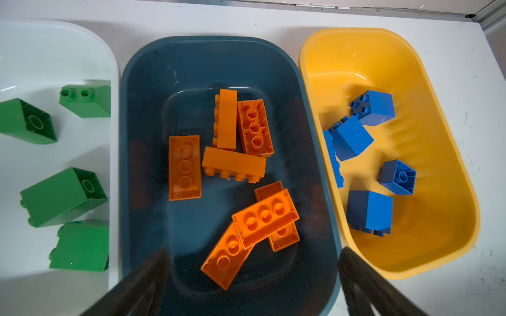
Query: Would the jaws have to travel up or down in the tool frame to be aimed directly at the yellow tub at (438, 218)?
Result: down
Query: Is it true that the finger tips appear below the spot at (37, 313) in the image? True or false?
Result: false
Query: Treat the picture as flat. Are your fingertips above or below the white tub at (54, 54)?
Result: below
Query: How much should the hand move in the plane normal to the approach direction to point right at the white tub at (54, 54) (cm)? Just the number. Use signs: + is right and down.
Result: [-18.5, -9.1]
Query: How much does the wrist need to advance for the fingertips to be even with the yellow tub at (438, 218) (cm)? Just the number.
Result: 9.0
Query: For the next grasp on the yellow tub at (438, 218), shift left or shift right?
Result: right
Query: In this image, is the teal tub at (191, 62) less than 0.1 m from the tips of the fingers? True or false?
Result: false
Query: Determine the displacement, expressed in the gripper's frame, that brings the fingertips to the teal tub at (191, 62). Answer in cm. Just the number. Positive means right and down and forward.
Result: [-6.1, -8.4, 14.7]
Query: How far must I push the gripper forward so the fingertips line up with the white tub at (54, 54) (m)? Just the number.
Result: 0.130
